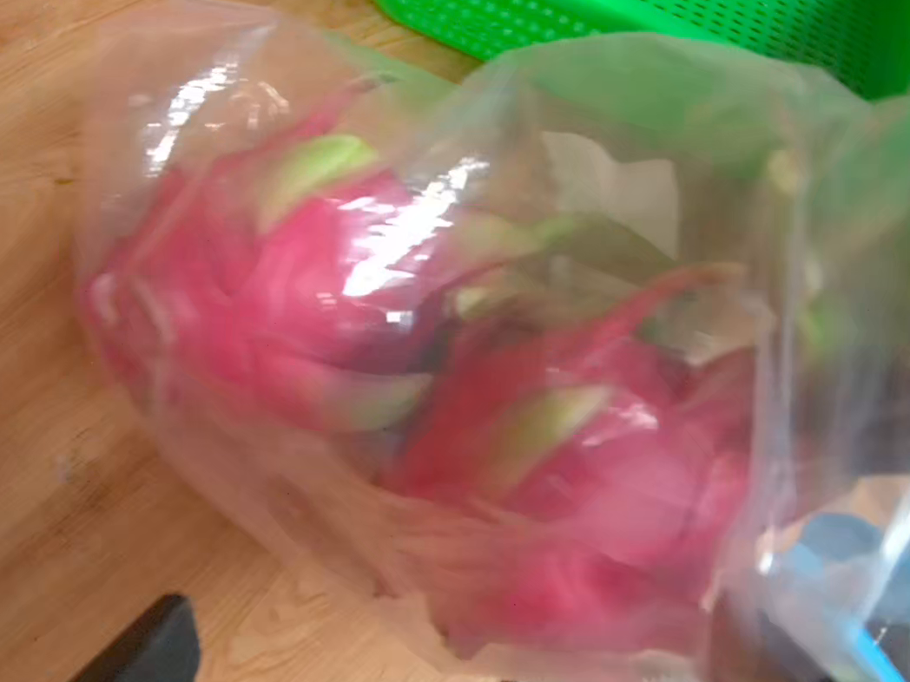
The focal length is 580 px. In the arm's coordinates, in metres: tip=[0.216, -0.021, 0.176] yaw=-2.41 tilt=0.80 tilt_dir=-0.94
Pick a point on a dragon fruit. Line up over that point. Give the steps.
Dragon fruit: at (280, 272)
Where the gripper would land: (406, 547)
Offset right in the picture: about -0.039 m
Offset up in the picture: about 0.073 m
Picture right, in the arm's axes = (cos(yaw), sin(yaw)) = (cos(-2.41), sin(-2.41)) = (-0.744, -0.668)
Picture up, in the arm's axes = (-sin(yaw), cos(yaw)) = (0.668, -0.744)
Move = offset right * picture right + offset up * picture up = -0.039 * (-0.744, -0.668) + 0.073 * (0.668, -0.744) = (0.078, -0.028) m
Target = tip + move = (0.216, -0.021) + (0.078, -0.028) = (0.294, -0.049) m
Distance to move = sqrt(0.078^2 + (-0.028)^2) = 0.083 m
Lined up before moving (within 0.02 m)? 0.083 >= 0.02, so no
